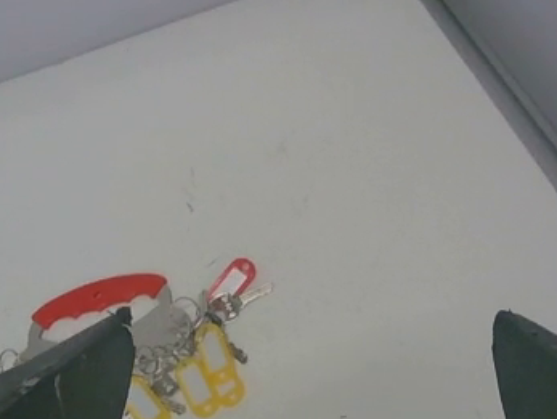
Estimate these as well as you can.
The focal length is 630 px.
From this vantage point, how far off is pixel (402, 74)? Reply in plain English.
It's about 619 mm away.
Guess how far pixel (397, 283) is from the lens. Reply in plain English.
It's 474 mm away.
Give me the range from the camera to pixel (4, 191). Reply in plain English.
Roughly 646 mm.
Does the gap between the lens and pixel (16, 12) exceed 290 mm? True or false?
true
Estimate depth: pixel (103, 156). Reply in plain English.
It's roughly 644 mm from the lens.
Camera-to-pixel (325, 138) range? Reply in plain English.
Roughly 590 mm.
